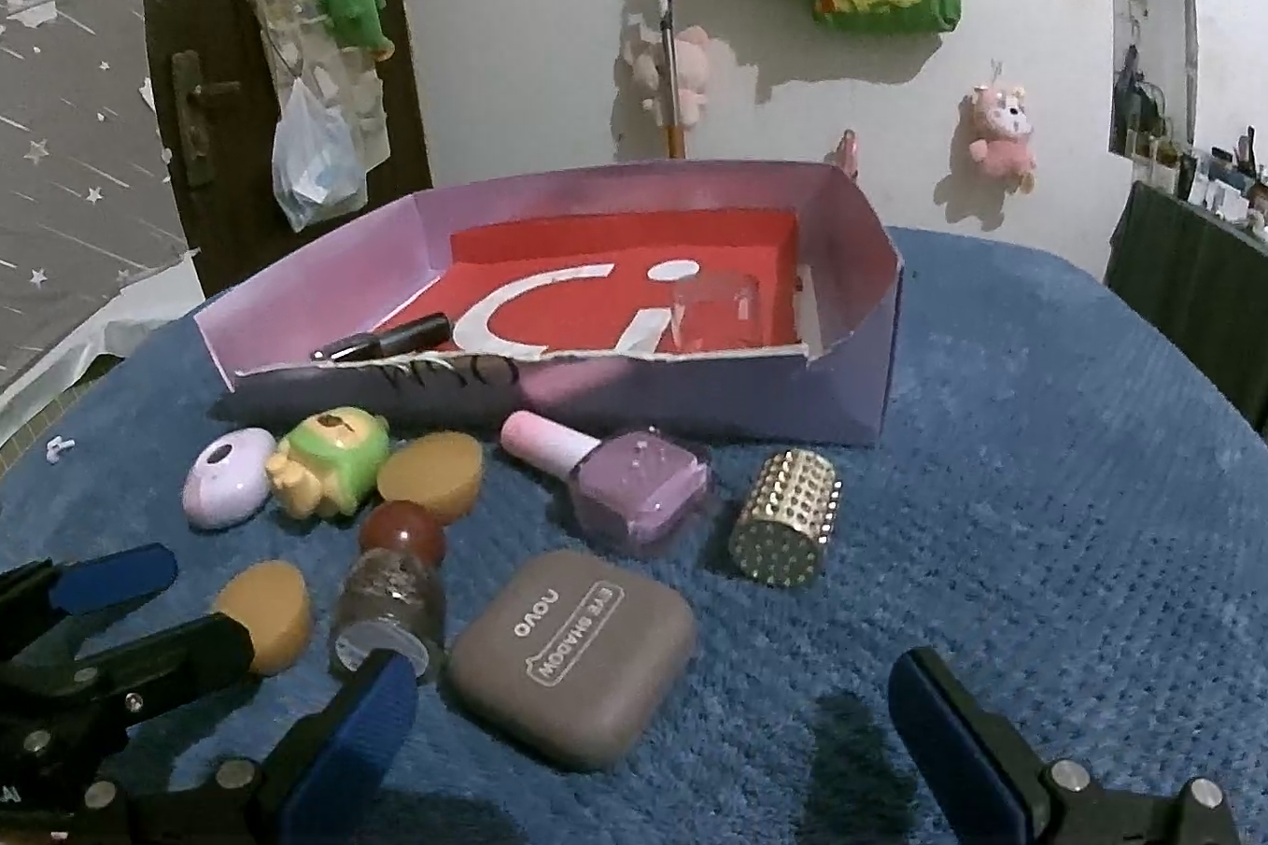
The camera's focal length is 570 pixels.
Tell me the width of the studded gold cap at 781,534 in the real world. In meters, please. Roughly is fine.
Approx. 0.02 m.

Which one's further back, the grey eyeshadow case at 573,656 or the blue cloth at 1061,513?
The blue cloth.

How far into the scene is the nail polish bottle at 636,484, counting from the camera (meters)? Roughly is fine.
Approx. 0.16 m.

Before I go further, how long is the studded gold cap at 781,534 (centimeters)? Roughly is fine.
Approx. 4 cm.

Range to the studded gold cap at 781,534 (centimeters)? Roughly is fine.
Approx. 14 cm.

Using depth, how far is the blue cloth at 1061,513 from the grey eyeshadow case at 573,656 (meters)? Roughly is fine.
Approx. 0.16 m.

